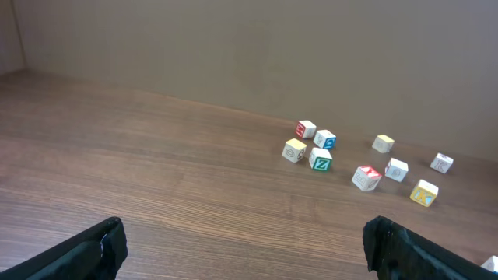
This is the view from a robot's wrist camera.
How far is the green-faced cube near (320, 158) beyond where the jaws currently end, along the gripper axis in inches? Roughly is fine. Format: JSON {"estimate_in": 13}
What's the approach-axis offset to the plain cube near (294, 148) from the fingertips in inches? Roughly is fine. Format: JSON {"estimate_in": 13}
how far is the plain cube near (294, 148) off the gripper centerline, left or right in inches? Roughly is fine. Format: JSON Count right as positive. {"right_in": 3}
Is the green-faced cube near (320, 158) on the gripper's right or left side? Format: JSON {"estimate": "right"}
